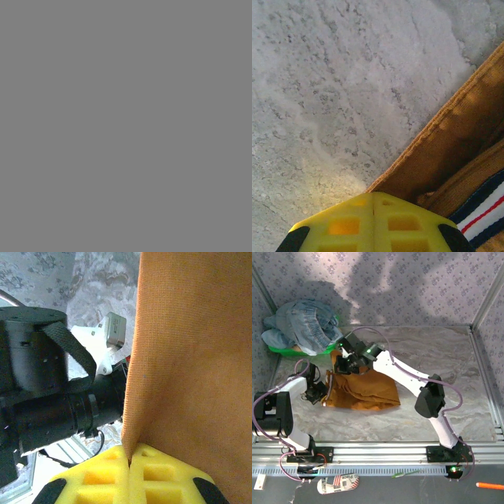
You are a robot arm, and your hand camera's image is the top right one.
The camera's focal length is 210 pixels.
hand lateral shift for the striped ribbon at pixel [491, 202]:
4.6 cm right
depth reading for the striped ribbon at pixel [491, 202]:
7.8 cm
gripper line to the striped ribbon at pixel [491, 202], vertical (wrist cam):
1.2 cm up
